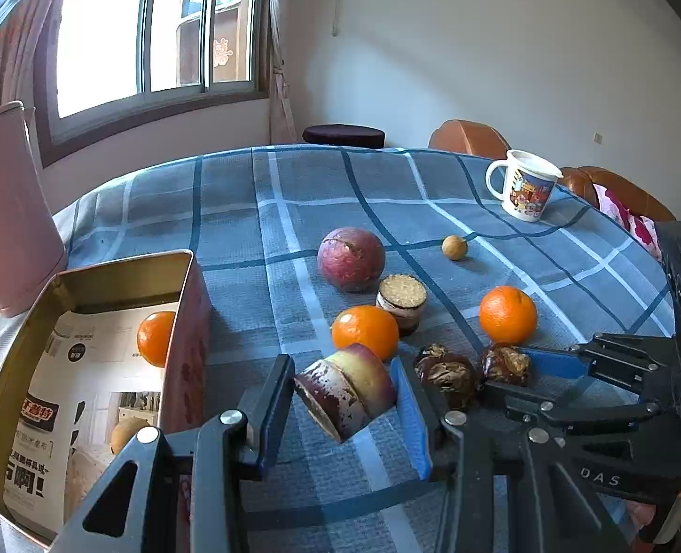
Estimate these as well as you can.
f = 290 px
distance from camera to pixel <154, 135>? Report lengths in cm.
Roughly 103.8 cm.

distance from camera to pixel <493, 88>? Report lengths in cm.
Roughly 180.4 cm.

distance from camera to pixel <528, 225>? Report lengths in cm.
Roughly 38.3 cm.

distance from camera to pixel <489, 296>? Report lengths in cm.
Roughly 19.4 cm.

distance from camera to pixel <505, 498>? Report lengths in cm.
Roughly 9.8 cm.

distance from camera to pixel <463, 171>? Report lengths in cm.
Roughly 43.4 cm.

